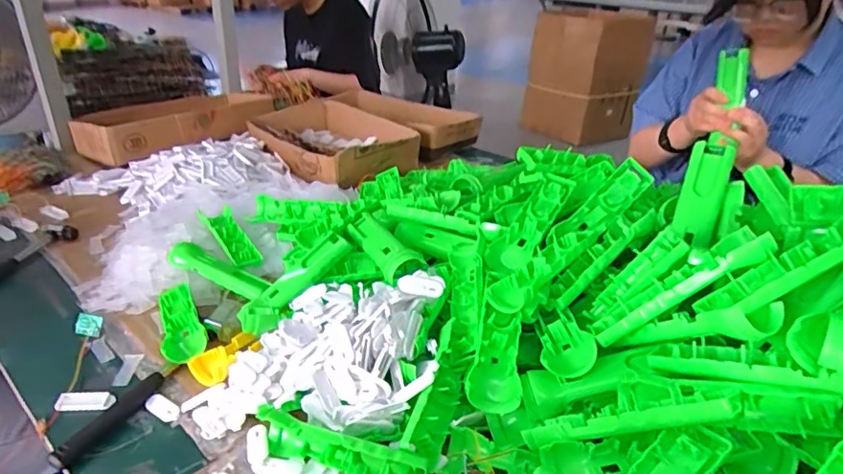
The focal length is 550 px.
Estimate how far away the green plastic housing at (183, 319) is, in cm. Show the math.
Endpoints: (183, 283), (183, 364)
Physical size: about 10.3 cm
Size in the image = 364 - 283 = 81 px
Depth = focal length * physical size / size in the image = 550 * 10.3 / 81 = 69.9 cm
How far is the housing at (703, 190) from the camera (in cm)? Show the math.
Endpoints: (723, 135), (692, 245)
Physical size: about 12.5 cm
Size in the image = sqrt((723 - 692)^2 + (245 - 135)^2) = 114 px
Depth = focal length * physical size / size in the image = 550 * 12.5 / 114 = 60.3 cm
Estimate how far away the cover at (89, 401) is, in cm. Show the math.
Endpoints: (55, 402), (116, 400)
Physical size: about 6.7 cm
Size in the image = sqrt((116 - 55)^2 + (402 - 400)^2) = 61 px
Depth = focal length * physical size / size in the image = 550 * 6.7 / 61 = 60.4 cm
